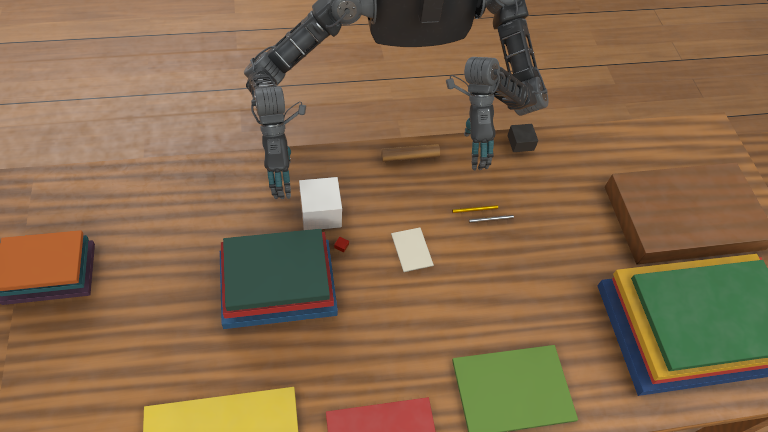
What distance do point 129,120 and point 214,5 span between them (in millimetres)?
888

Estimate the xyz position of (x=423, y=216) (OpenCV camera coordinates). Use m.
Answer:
(0.117, 0.001, 1.929)

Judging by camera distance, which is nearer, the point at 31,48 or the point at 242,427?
the point at 242,427

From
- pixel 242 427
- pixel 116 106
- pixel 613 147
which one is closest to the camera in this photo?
pixel 242 427

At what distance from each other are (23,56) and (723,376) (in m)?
3.333

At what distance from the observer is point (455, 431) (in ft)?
5.230

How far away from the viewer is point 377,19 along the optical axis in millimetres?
1990

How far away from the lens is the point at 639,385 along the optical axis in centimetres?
166.2

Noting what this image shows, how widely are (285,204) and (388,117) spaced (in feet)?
4.578

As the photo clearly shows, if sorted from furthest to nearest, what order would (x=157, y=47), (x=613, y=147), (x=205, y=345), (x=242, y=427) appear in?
(x=157, y=47) → (x=613, y=147) → (x=205, y=345) → (x=242, y=427)

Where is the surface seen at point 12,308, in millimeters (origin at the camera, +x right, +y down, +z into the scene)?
(-964, 240, 1683)

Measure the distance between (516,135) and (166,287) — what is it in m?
1.129

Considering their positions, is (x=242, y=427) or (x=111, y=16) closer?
(x=242, y=427)

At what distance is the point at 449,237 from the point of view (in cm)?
189.5

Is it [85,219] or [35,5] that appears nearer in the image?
[85,219]

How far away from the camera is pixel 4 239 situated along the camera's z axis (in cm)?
169.5

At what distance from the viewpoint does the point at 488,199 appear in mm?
1979

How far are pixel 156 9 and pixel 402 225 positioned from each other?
233.8cm

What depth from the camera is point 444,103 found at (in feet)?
10.749

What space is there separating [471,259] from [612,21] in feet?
8.086

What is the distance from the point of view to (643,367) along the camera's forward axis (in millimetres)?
1679

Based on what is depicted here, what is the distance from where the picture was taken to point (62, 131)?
9.874ft

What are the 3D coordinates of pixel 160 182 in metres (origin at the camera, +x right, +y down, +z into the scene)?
(-0.664, -0.099, 1.927)
